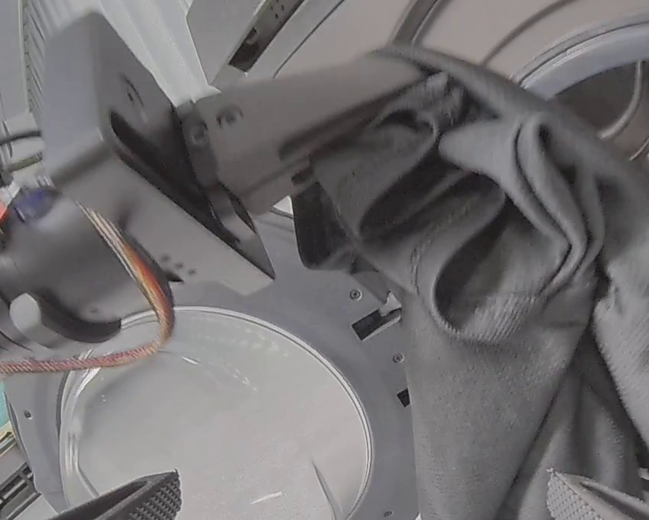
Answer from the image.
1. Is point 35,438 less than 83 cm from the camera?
yep
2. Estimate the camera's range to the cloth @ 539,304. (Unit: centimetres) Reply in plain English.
Along the camera's viewing axis, the cloth @ 539,304 is 9.8 cm out.
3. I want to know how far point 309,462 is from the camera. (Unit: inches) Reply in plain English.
The z-distance from the camera to point 309,462 is 13.6 in.
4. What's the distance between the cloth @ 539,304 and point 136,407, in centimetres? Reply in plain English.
A straight line from the cloth @ 539,304 to point 136,407 would be 34.2 cm long.
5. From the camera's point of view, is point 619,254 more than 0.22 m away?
nope
